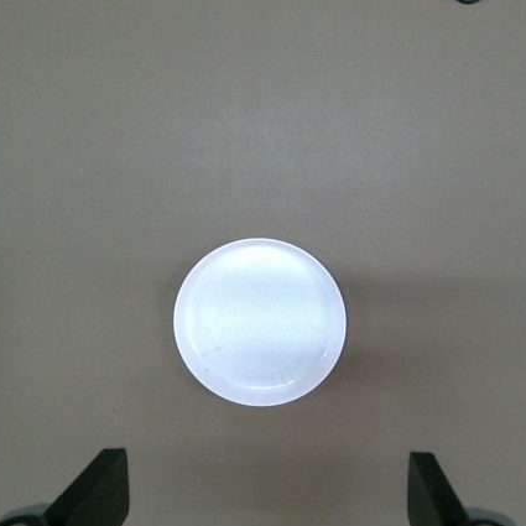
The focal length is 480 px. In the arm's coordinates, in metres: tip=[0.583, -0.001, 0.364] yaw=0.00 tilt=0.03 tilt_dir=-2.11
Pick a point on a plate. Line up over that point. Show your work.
Plate: at (260, 321)
Going straight down, the gripper lands at: (295, 297)
Error right in the picture ≈ -0.038 m
Error up in the picture ≈ -0.025 m
Picture right, in the arm's axes = (cos(yaw), sin(yaw)) = (cos(0.00), sin(0.00)) = (1.000, 0.000)
Picture up, in the arm's axes = (-sin(yaw), cos(yaw)) = (0.000, 1.000)
Move = error right × picture right + error up × picture up = -0.038 × (1.000, 0.000) + (-0.025) × (0.000, 1.000) = (-0.038, -0.025) m
New position = tip + move = (0.583, -0.001) + (-0.038, -0.025) = (0.545, -0.026) m
Length of the move = √((-0.038)² + (-0.025)²) = 0.045 m
Lined up before the move (within 0.02 m)? 0.045 ≥ 0.02, so no
